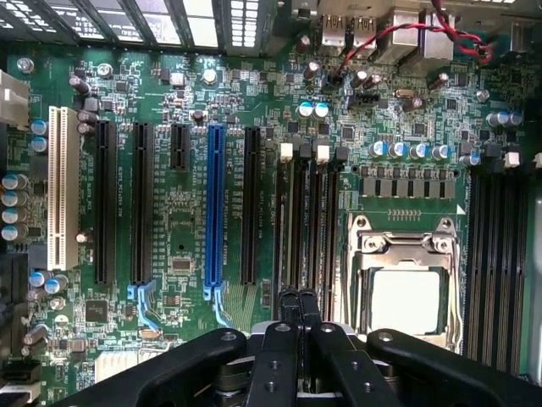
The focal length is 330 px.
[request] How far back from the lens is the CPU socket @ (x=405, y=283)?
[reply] 20.2 centimetres
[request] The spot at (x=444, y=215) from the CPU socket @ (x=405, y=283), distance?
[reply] 5.0 centimetres
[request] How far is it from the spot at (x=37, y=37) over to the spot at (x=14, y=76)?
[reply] 2.5 centimetres
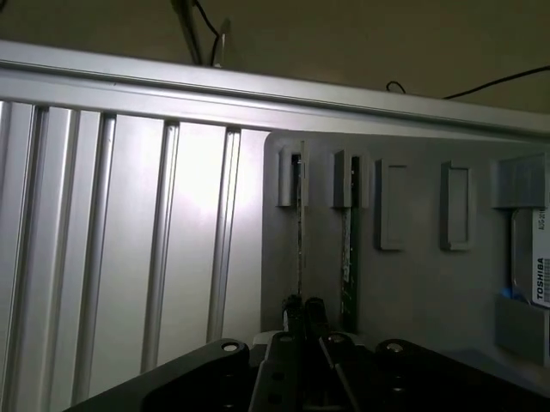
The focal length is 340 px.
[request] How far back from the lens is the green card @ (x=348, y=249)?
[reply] 20.3 centimetres
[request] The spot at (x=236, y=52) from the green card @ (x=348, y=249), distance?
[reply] 99.7 centimetres
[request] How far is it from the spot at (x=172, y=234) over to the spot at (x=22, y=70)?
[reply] 13.7 centimetres
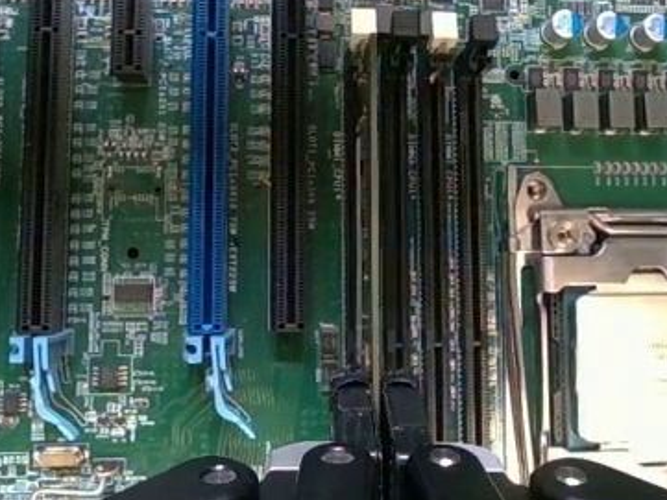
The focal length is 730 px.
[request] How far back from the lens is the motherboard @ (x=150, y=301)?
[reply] 18.7 centimetres
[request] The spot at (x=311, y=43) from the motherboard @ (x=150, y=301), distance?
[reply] 8.1 centimetres
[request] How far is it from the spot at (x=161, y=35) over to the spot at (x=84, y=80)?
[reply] 2.3 centimetres
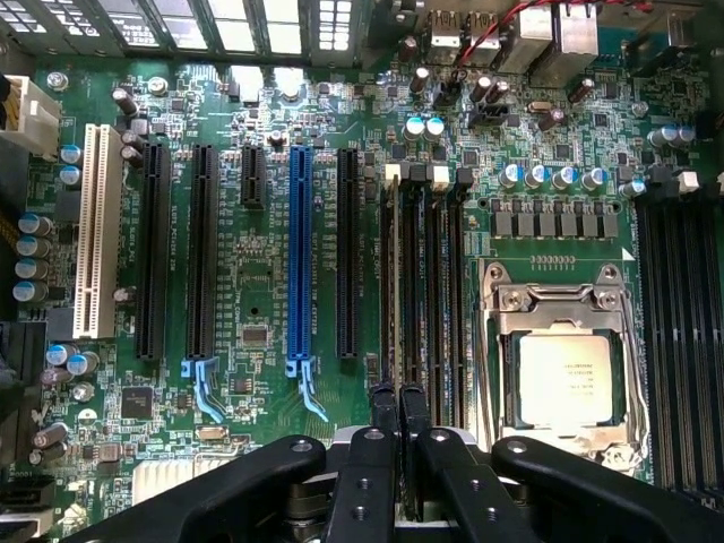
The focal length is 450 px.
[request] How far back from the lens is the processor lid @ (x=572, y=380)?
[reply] 19.5 centimetres
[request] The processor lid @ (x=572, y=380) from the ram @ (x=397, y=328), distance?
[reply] 8.2 centimetres
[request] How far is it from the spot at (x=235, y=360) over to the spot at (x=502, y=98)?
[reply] 17.2 centimetres
